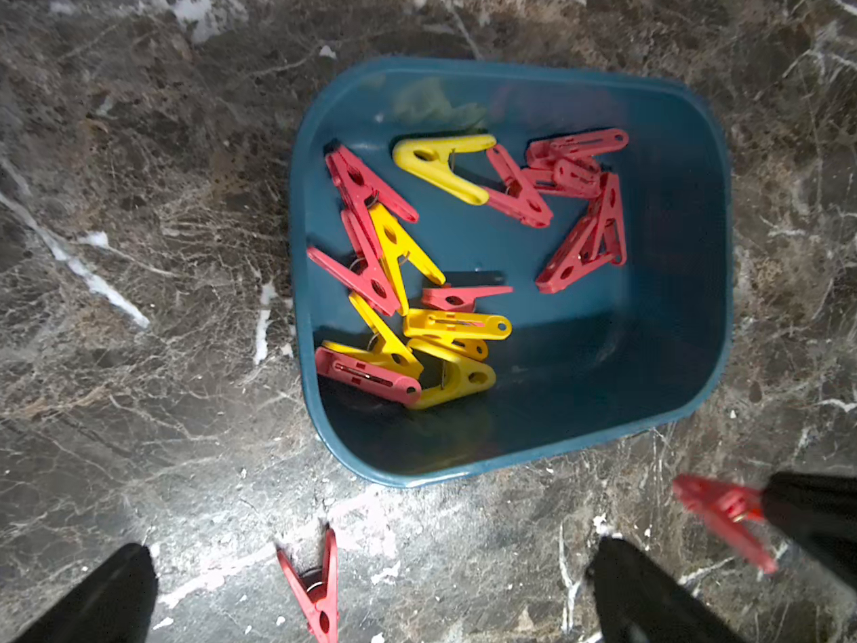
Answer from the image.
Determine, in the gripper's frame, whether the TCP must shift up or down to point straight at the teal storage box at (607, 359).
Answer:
Move the gripper down.
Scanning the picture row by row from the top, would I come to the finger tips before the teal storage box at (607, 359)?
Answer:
No.
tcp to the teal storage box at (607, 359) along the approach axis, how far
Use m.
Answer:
0.19 metres or so.
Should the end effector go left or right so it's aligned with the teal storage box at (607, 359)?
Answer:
Right, no doubt.
